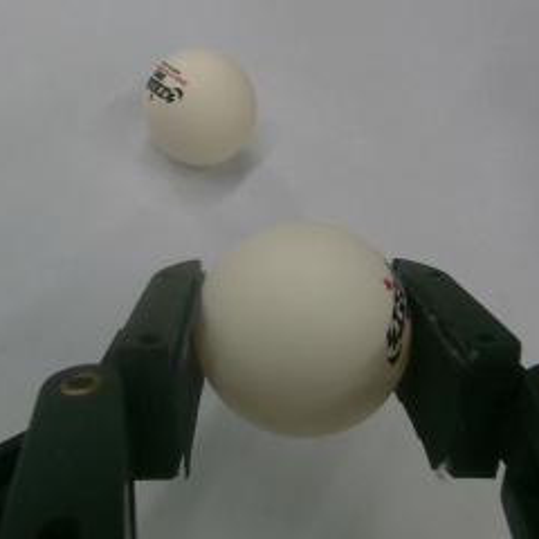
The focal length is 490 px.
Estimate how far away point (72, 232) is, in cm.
16.2
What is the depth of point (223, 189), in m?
0.184
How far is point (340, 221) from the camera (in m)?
0.189
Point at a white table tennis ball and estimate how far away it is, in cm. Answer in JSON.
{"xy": [304, 329], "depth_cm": 6.7}
